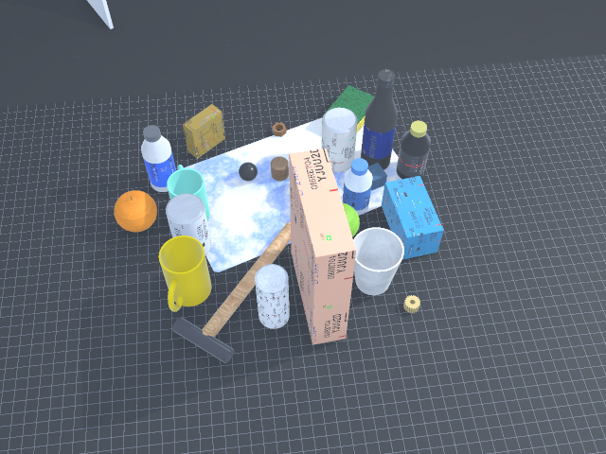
depth of the cup near (378,256) = 1.26 meters
range the mug near (186,283) to the can near (188,218) = 0.11 meters
depth at the mug near (186,283) = 1.17 meters
nearer the camera, the spot at (363,235) or the spot at (304,200) = The spot at (304,200)
